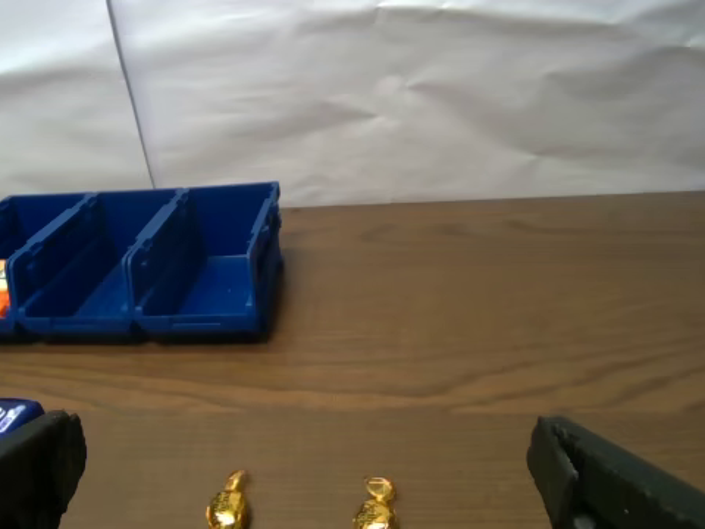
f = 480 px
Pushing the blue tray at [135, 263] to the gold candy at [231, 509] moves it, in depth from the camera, closer
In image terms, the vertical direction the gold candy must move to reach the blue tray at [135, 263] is up.
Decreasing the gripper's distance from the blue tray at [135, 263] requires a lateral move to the left.
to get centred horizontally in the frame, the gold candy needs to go right.
